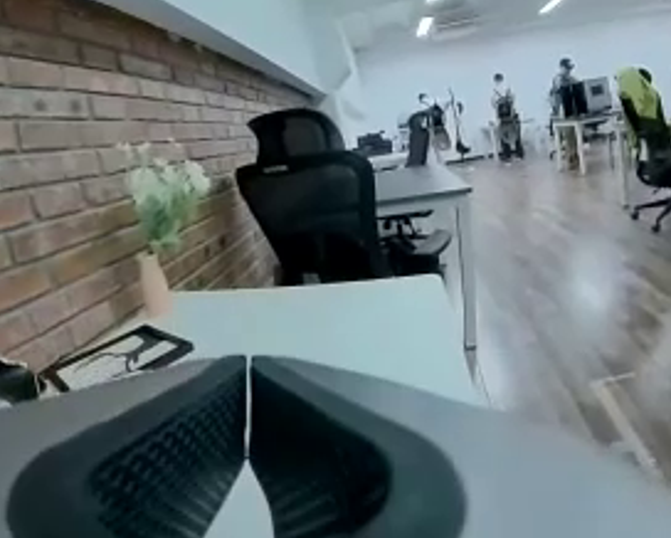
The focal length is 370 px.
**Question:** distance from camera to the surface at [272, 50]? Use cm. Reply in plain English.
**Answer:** By my estimate, the surface at [272, 50] is 135.8 centimetres from the camera.

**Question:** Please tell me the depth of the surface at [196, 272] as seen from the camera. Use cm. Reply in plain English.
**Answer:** The camera is separated from the surface at [196, 272] by 96.9 centimetres.

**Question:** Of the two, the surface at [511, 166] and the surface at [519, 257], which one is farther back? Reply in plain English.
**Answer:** In terms of distance to the camera, between the surface at [511, 166] and the surface at [519, 257] the larger belongs to the surface at [511, 166].

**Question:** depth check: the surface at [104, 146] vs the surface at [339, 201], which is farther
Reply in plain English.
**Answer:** Comparing the surface at [339, 201] and the surface at [104, 146], the more distant object is the surface at [339, 201].

